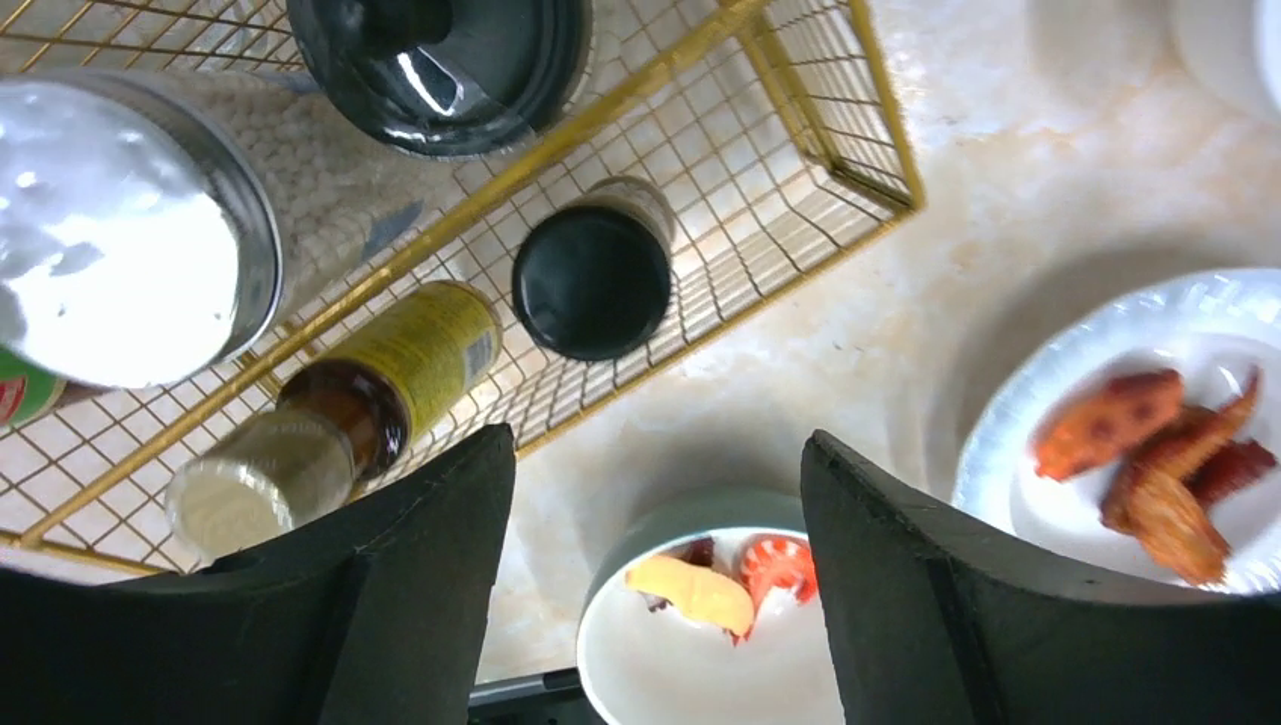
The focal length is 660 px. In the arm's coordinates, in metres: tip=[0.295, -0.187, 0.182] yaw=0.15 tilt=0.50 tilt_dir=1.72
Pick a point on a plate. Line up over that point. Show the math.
Plate: at (1194, 325)
Going straight down, the gripper lands at: (652, 361)
Offset right in the image: about 0.236 m
Offset up in the image: about -0.015 m, after correcting for the viewing angle (in raw pixels, the point is above the landing spot)
Image right, in the arm's axes = (cos(yaw), sin(yaw)) = (cos(0.15), sin(0.15)) = (0.989, 0.149)
Image up, in the arm's axes = (-sin(yaw), cos(yaw)) = (-0.149, 0.989)
Move = offset right * image right + offset up * image up = 0.236 * (0.989, 0.149) + (-0.015) * (-0.149, 0.989) = (0.236, 0.020) m
Goal = tip + move = (0.295, -0.187) + (0.236, 0.020) = (0.531, -0.167) m
Distance to move = sqrt(0.236^2 + 0.020^2) = 0.237 m
Already lined up (within 0.02 m)? 0.237 >= 0.02, so no
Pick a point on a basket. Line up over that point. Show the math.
Basket: at (745, 114)
Going straight down, the gripper lands at: (652, 361)
Offset right in the image: about 0.040 m
Offset up in the image: about 0.070 m
Image right, in the arm's axes = (cos(yaw), sin(yaw)) = (cos(0.15), sin(0.15)) = (0.989, 0.149)
Image up, in the arm's axes = (-sin(yaw), cos(yaw)) = (-0.149, 0.989)
Move = offset right * image right + offset up * image up = 0.040 * (0.989, 0.149) + 0.070 * (-0.149, 0.989) = (0.029, 0.075) m
Goal = tip + move = (0.295, -0.187) + (0.029, 0.075) = (0.324, -0.112) m
Distance to move = sqrt(0.029^2 + 0.075^2) = 0.080 m
Already lined up (within 0.02 m)? 0.080 >= 0.02, so no
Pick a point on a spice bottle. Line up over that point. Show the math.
Spice bottle: at (366, 399)
Going straight down, the gripper lands at: (652, 361)
Offset right in the image: about -0.076 m
Offset up in the image: about -0.001 m
Image right, in the arm's axes = (cos(yaw), sin(yaw)) = (cos(0.15), sin(0.15)) = (0.989, 0.149)
Image up, in the arm's axes = (-sin(yaw), cos(yaw)) = (-0.149, 0.989)
Move = offset right * image right + offset up * image up = -0.076 * (0.989, 0.149) + (-0.001) * (-0.149, 0.989) = (-0.075, -0.012) m
Goal = tip + move = (0.295, -0.187) + (-0.075, -0.012) = (0.220, -0.199) m
Distance to move = sqrt((-0.075)^2 + (-0.012)^2) = 0.076 m
Already lined up (within 0.02 m)? 0.076 >= 0.02, so no
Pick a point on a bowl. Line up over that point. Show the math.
Bowl: at (665, 671)
Going straight down, the gripper lands at: (652, 361)
Offset right in the image: about 0.008 m
Offset up in the image: about -0.220 m
Image right, in the arm's axes = (cos(yaw), sin(yaw)) = (cos(0.15), sin(0.15)) = (0.989, 0.149)
Image up, in the arm's axes = (-sin(yaw), cos(yaw)) = (-0.149, 0.989)
Move = offset right * image right + offset up * image up = 0.008 * (0.989, 0.149) + (-0.220) * (-0.149, 0.989) = (0.041, -0.216) m
Goal = tip + move = (0.295, -0.187) + (0.041, -0.216) = (0.336, -0.403) m
Distance to move = sqrt(0.041^2 + (-0.216)^2) = 0.220 m
Already lined up (within 0.02 m)? 0.220 >= 0.02, so no
